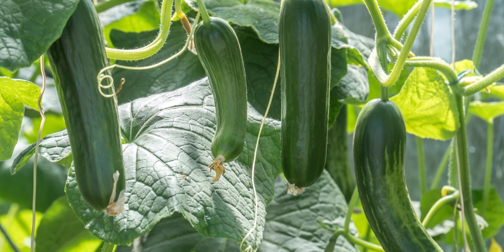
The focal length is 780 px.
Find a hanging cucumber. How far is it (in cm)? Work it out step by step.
Pixel: (224, 87)
Edge pixels: (216, 18), (219, 177)
Size in the image = √((219 - 216)² + (177 - 18)²) = 159 px
Actual size ≈ 13.9 cm
Depth = focal length · actual size / size in the image = 780 · 13.9 / 159 = 68.2 cm
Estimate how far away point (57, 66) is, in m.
0.626
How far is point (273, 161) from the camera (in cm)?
85.7
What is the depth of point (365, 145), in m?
0.707
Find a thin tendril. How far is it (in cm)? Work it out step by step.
Pixel: (112, 66)
Edge pixels: (98, 87), (198, 18)
Size in the image = √((198 - 98)² + (87 - 18)²) = 121 px
Actual size ≈ 9.9 cm
Depth = focal length · actual size / size in the image = 780 · 9.9 / 121 = 63.8 cm
